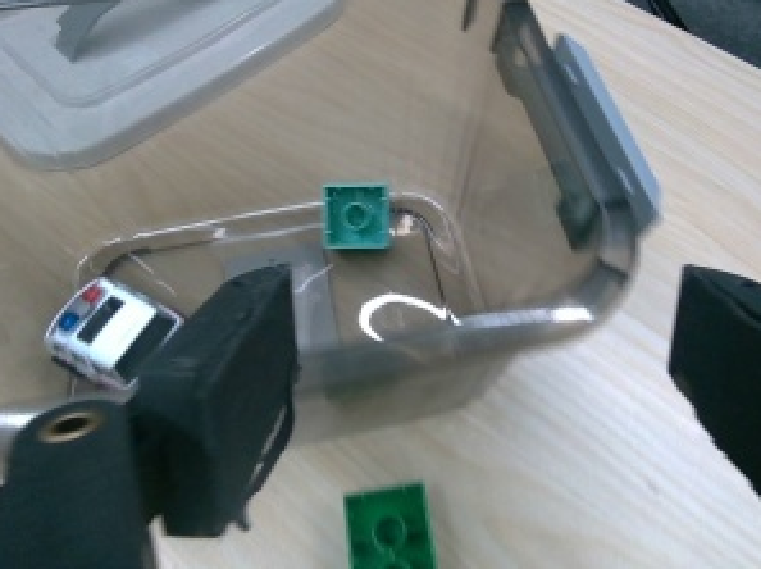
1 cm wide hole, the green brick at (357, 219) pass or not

no

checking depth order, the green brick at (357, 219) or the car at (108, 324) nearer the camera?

car

